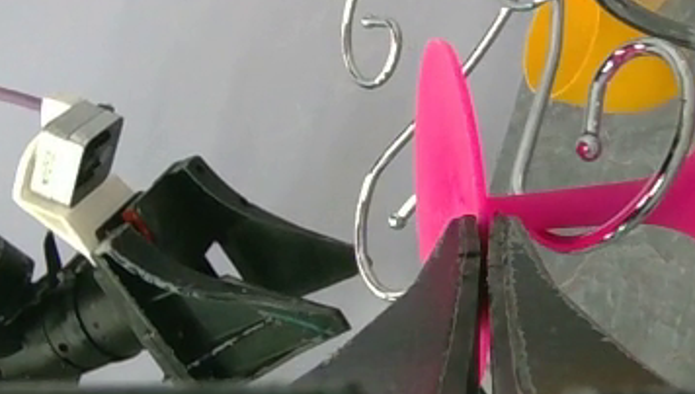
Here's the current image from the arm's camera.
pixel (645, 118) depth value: 679mm
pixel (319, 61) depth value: 893mm
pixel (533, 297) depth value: 101mm
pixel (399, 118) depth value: 931mm
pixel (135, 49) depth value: 842mm
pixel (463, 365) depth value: 84mm
